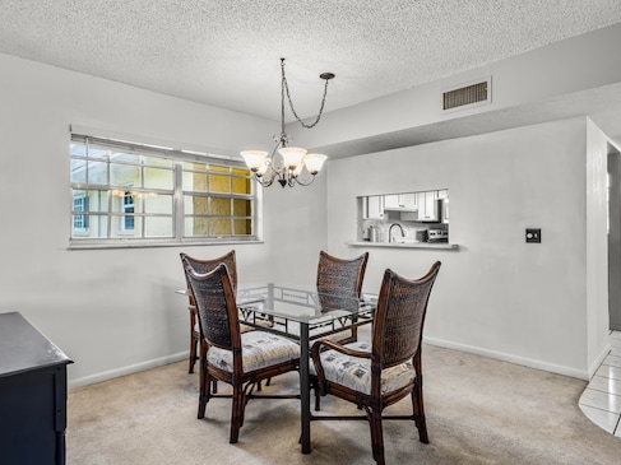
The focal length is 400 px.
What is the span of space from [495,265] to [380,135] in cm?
169

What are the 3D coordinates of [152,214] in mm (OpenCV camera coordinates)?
(-1502, -170, 3825)

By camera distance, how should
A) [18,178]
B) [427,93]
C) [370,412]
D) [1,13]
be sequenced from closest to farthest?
[370,412] → [1,13] → [18,178] → [427,93]

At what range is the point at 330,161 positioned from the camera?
5.26 metres

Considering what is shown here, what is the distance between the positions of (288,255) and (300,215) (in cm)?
52

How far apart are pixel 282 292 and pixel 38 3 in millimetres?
2387

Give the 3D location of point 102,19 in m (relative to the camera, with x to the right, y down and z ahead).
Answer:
(-1.29, -1.32, 2.49)

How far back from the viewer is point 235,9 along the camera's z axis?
2355 mm

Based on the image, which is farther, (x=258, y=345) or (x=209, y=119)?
(x=209, y=119)

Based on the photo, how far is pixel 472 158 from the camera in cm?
388

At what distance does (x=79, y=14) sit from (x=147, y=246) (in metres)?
1.90

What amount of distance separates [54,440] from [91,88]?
2826 millimetres

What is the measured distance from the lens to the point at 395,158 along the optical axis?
4.47m

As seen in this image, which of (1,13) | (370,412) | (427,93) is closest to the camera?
(370,412)

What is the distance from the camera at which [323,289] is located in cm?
325

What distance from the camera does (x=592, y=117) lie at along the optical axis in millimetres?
3290

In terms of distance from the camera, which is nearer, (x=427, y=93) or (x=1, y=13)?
(x=1, y=13)

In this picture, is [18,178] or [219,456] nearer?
[219,456]

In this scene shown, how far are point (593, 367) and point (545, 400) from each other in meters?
0.88

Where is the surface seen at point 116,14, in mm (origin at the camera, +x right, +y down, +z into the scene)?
(-1171, -1319, 2427)

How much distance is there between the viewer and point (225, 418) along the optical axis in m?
2.64

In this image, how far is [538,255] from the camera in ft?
11.4

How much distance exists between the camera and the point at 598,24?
2.55m
